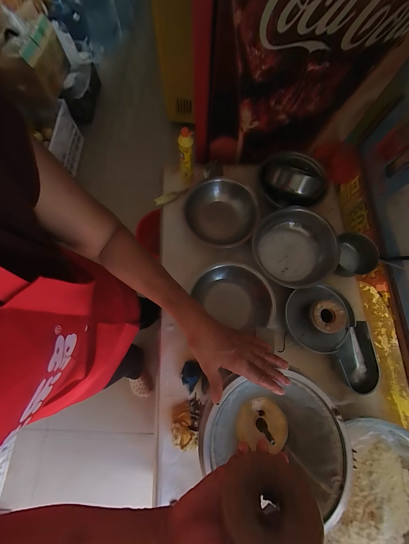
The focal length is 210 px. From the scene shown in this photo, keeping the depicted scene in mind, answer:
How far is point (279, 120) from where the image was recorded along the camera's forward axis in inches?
33.33

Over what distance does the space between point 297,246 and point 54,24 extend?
84.99 inches

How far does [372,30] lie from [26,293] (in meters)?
1.11

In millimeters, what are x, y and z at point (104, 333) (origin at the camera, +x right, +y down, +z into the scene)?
(-201, 124, 415)

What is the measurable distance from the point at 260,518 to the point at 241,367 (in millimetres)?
146

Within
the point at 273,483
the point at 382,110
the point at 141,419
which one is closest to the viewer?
the point at 273,483

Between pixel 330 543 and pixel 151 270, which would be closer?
pixel 151 270

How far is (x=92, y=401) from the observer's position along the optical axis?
1.20 metres

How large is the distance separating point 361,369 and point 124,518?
0.82 m

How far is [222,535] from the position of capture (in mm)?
208

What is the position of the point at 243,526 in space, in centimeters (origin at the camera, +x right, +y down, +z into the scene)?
(3.9, 25.8, 20.9)

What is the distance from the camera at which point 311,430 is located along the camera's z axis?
1.180 feet

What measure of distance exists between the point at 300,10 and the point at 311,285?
2.706ft

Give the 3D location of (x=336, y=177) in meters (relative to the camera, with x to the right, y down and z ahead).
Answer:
(0.646, -0.465, 1.011)

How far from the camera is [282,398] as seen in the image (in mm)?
388

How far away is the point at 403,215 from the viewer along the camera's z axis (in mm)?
734

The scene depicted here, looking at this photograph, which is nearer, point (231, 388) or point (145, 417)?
point (231, 388)

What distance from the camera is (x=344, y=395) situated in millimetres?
680

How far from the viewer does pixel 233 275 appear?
0.82 meters

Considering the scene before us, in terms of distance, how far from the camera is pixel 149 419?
3.758 ft

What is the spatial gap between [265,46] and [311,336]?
3.245 feet

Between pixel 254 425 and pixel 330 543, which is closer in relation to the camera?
pixel 254 425

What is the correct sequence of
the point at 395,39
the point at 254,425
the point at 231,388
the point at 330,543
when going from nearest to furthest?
1. the point at 231,388
2. the point at 254,425
3. the point at 330,543
4. the point at 395,39
